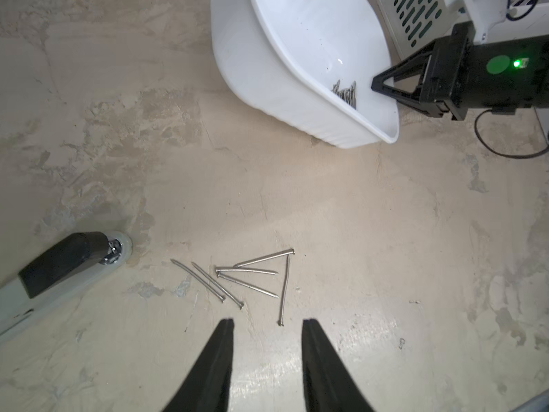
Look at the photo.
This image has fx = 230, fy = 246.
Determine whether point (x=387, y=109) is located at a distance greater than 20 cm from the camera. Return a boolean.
True
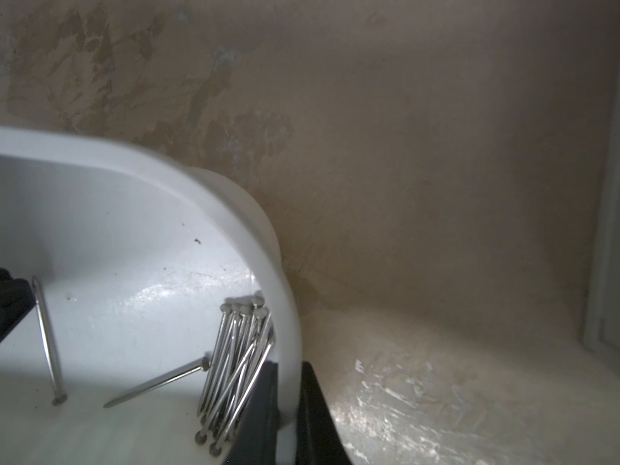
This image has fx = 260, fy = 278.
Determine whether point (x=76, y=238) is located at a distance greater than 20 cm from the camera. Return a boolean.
False
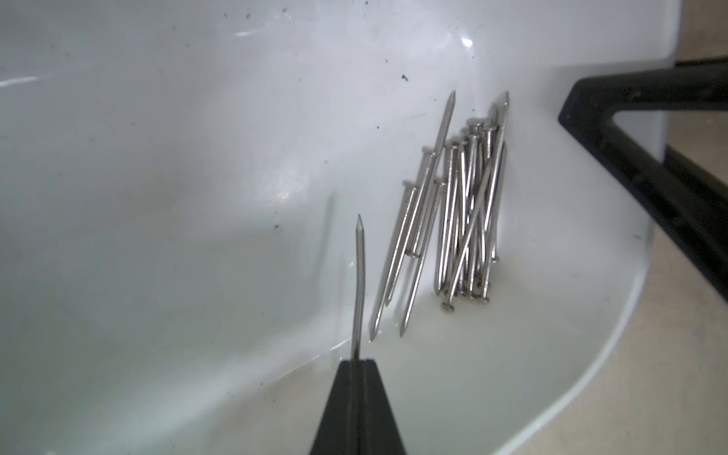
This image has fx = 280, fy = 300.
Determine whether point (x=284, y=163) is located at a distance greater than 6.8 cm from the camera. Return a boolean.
True
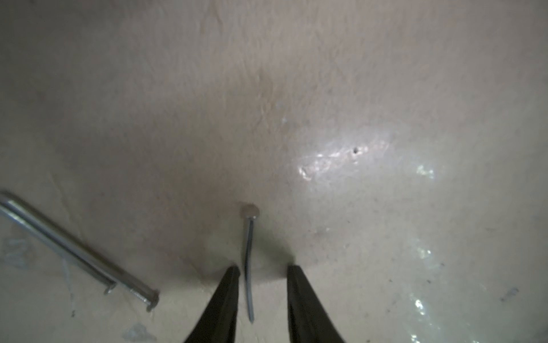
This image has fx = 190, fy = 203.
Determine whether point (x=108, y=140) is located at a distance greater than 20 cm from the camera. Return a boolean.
False
